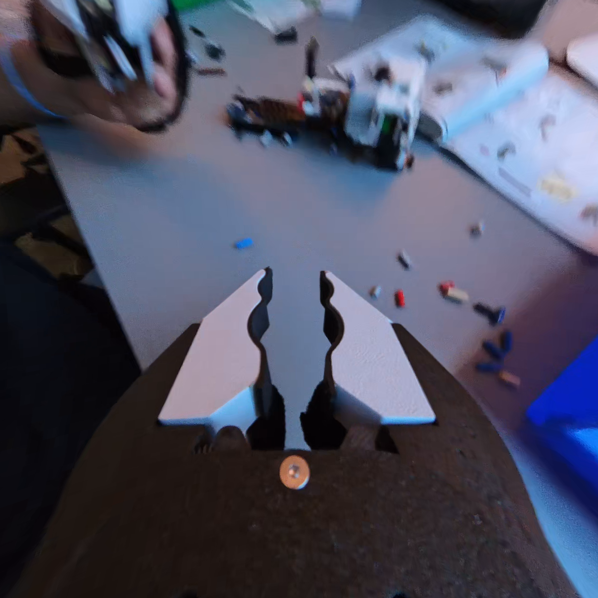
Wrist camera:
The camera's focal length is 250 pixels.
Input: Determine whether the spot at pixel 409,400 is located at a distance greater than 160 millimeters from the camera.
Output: Nope.
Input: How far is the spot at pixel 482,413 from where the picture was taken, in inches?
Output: Its depth is about 2.5 inches.
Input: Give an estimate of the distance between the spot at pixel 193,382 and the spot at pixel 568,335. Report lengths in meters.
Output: Close to 0.278 meters.
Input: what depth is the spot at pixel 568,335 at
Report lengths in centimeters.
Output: About 20.1 centimeters.
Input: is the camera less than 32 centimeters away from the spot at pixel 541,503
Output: Yep.
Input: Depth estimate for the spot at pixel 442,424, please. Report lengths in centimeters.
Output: Roughly 6.2 centimeters.
